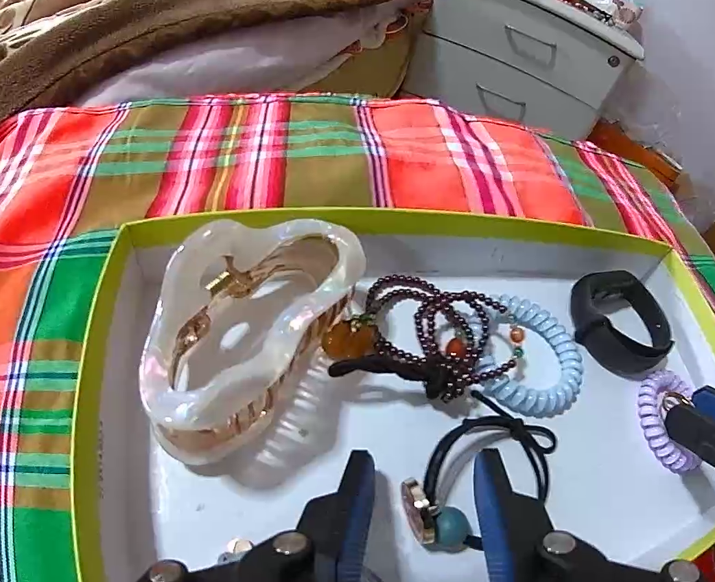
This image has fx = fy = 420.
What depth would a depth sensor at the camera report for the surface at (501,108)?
Approx. 76.5 centimeters.
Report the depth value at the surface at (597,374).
Approx. 16.9 centimeters.
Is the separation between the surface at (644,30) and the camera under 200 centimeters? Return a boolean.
True
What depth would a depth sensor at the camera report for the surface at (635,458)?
Approx. 14.5 centimeters.
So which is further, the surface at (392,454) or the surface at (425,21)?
The surface at (425,21).
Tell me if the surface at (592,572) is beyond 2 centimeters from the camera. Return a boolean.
True
